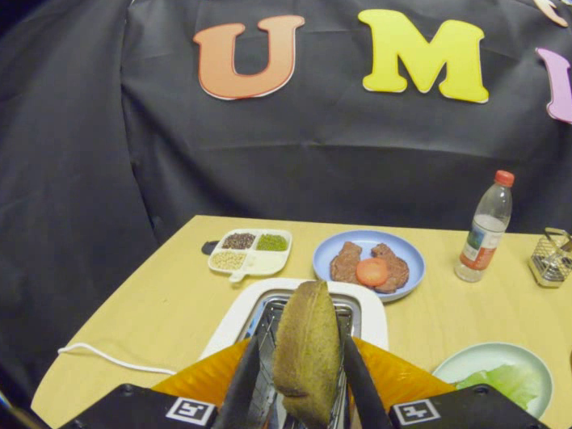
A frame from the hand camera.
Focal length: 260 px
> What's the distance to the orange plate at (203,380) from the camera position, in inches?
3.3 inches
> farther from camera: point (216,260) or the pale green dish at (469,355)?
point (216,260)
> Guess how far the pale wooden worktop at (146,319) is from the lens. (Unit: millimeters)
355 millimeters
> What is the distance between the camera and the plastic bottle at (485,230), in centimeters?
33.5 centimeters
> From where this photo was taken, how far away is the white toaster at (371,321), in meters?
0.162 meters
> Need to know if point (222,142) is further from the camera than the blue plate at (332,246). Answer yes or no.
yes
